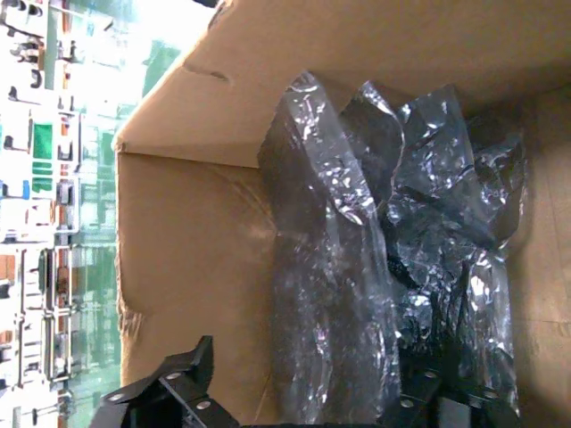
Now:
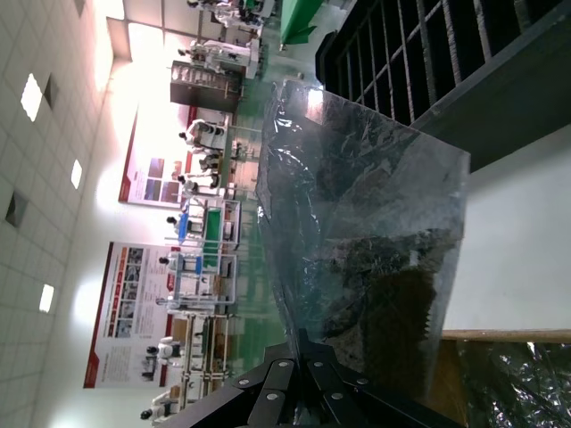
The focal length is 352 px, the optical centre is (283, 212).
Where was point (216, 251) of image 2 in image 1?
[50, 172]
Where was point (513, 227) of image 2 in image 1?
out of view
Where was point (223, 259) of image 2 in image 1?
[62, 183]
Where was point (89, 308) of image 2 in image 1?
out of view
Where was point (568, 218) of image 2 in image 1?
out of view
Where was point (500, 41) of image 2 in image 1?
out of view
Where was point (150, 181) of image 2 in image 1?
out of view
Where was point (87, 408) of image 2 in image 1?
out of view
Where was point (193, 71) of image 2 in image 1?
out of view
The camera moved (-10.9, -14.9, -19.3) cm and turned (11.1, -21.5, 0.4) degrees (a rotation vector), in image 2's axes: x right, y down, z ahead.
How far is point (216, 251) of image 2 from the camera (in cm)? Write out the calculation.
Match in image 1: (50, 172)
Lens distortion: small
Corrected for the turn = (50, 172) rotated by (-11.1, 21.5, -0.4) degrees = (209, 243)
Shift in y = 243 - 251 = -8 px, too small to triangulate
Depth ≈ 570.4 cm
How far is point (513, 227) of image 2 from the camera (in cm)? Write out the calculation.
Match in image 1: out of view, so can't triangulate
Depth ≈ 40.1 cm
